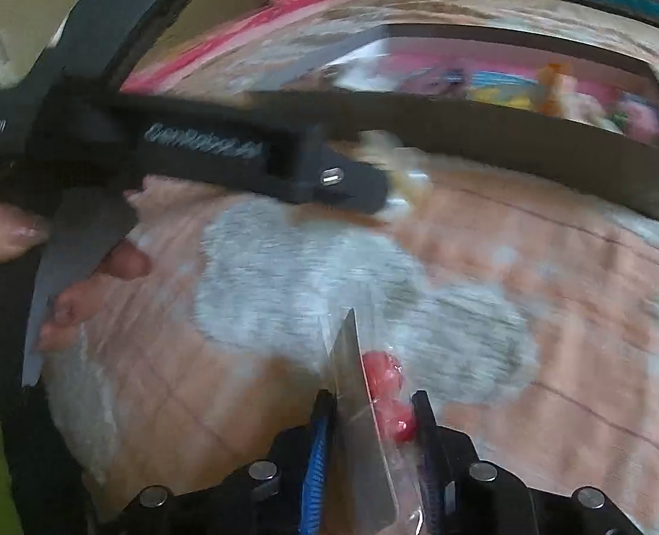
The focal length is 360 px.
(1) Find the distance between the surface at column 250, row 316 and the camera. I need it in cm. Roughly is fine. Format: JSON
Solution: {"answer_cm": 16}
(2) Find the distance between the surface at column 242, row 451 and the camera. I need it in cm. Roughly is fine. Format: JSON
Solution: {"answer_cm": 12}
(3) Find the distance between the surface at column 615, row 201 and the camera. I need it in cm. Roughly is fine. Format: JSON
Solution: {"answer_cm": 14}
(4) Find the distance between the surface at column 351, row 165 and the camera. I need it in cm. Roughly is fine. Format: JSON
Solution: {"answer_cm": 12}
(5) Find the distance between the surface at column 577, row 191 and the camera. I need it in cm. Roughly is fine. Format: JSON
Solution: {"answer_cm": 16}
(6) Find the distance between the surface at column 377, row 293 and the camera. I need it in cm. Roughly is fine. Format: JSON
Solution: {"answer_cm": 15}
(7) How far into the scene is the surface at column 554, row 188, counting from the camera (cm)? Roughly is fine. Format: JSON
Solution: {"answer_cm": 16}
